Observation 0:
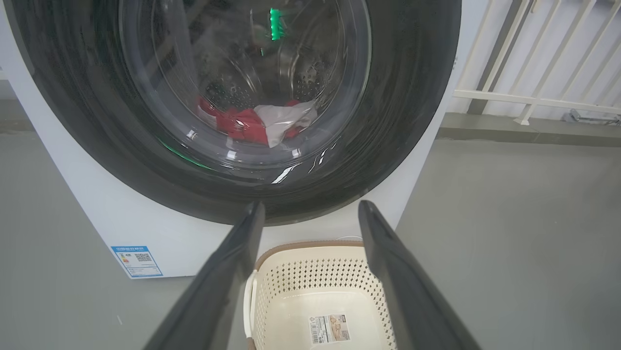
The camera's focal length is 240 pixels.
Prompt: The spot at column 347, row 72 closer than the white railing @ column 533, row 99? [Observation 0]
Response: Yes

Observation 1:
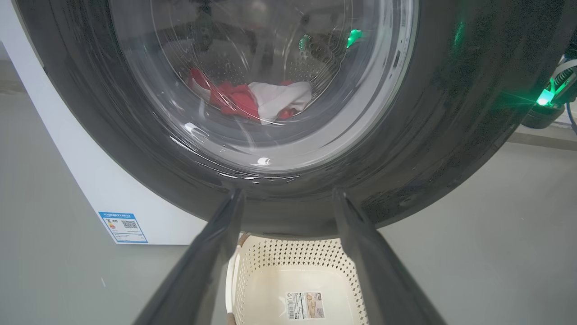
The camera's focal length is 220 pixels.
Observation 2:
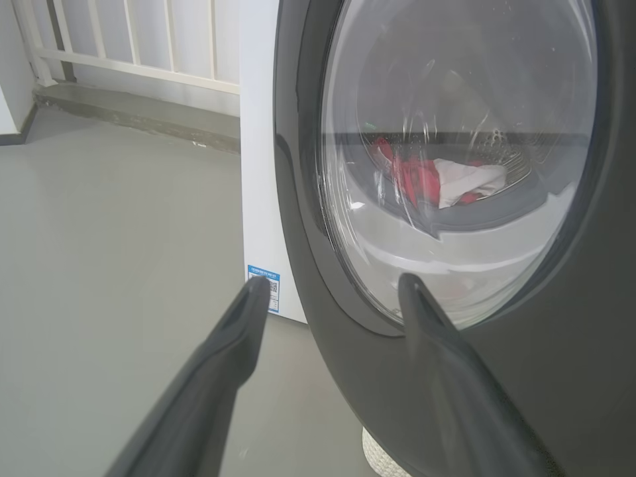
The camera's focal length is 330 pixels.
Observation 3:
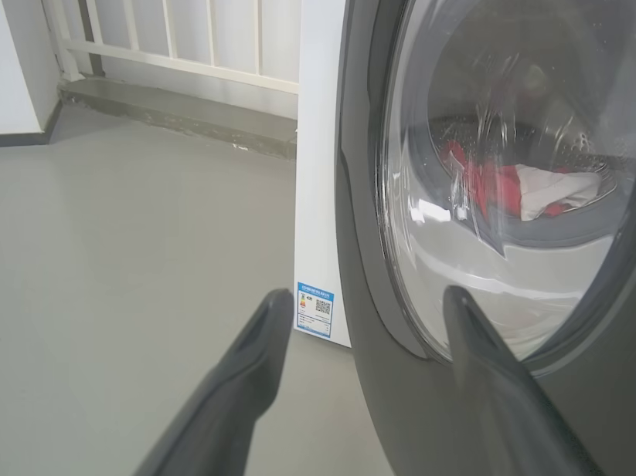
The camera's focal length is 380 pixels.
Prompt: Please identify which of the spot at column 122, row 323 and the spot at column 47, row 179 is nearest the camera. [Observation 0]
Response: In the depth comparison of the spot at column 122, row 323 and the spot at column 47, row 179, the closer one is the spot at column 122, row 323.

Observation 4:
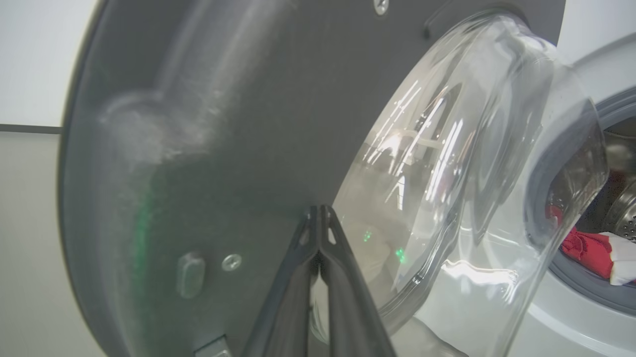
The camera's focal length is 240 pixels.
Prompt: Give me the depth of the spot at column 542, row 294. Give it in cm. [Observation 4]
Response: The spot at column 542, row 294 sits 40 cm from the camera.

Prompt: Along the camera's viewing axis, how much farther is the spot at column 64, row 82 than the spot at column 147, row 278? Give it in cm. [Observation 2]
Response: Relative to the spot at column 147, row 278, the spot at column 64, row 82 is further back by 68 cm.

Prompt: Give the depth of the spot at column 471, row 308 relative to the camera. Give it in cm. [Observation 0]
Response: The spot at column 471, row 308 sits 54 cm from the camera.

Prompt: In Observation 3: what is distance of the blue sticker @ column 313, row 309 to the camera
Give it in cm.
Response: The distance between the lens and the blue sticker @ column 313, row 309 is 68 cm.

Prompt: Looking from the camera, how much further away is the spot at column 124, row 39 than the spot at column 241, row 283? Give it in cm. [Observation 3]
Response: The range offset of the spot at column 124, row 39 beyond the spot at column 241, row 283 is 61 cm.

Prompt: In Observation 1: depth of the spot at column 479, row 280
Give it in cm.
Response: Seen from the camera, the spot at column 479, row 280 lies at a depth of 57 cm.

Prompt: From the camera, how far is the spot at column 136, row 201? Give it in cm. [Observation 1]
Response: The estimated depth of the spot at column 136, row 201 from the camera is 42 cm.

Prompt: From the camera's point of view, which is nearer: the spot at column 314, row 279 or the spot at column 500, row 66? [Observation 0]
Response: Looking at the spot at column 314, row 279 and the spot at column 500, row 66, the camera sits closer to the spot at column 314, row 279.

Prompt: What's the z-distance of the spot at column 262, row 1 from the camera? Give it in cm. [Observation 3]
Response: From the lens, the spot at column 262, row 1 is about 119 cm away.

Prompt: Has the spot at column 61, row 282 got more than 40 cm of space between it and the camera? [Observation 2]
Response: Yes

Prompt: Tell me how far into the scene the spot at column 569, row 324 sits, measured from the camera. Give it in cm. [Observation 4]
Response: The spot at column 569, row 324 lies at roughly 38 cm from the camera.

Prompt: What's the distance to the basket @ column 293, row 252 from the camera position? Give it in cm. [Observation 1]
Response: The distance from the camera to the basket @ column 293, row 252 is 52 cm.

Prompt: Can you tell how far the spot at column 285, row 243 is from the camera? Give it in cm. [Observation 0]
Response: From the lens, the spot at column 285, row 243 is about 51 cm away.

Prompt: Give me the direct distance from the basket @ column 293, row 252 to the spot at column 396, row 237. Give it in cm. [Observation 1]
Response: The straight-line distance between the basket @ column 293, row 252 and the spot at column 396, row 237 is 34 cm.

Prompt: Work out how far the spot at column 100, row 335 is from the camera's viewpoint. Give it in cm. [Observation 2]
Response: The distance between the lens and the spot at column 100, row 335 is 66 cm.

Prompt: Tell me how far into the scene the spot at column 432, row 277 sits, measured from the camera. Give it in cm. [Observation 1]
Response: The camera is separated from the spot at column 432, row 277 by 56 cm.

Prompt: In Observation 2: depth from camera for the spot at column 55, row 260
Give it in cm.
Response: Relative to the camera, the spot at column 55, row 260 sits at a depth of 82 cm.

